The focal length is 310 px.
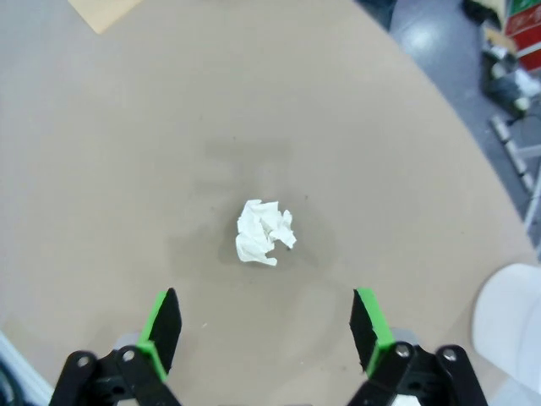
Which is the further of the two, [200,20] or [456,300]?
[456,300]

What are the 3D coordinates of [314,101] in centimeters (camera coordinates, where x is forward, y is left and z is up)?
(29.2, -4.2, 10.8)

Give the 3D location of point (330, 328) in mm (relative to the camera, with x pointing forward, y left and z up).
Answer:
(304, -62, -125)

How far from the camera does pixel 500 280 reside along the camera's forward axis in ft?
1.002

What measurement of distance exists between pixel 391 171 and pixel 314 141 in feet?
0.289

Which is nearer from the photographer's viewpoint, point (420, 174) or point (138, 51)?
point (138, 51)

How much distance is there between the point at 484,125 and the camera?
1.280 m

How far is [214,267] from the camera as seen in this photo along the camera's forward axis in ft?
0.946

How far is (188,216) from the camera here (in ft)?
0.930

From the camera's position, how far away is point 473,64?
1.258 m

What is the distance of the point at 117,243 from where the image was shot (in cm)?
27.7

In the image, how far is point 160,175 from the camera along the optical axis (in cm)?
27.9

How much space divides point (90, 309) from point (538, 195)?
2.117m

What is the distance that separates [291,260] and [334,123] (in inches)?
5.63

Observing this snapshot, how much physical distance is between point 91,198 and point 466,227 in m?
0.417

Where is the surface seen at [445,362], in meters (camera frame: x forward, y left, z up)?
(0.079, -0.055, -0.049)

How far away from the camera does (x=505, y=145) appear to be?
1.292 meters

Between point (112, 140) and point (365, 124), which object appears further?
point (365, 124)

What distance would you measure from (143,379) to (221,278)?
0.695 ft

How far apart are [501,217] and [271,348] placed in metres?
0.332

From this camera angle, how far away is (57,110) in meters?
0.262
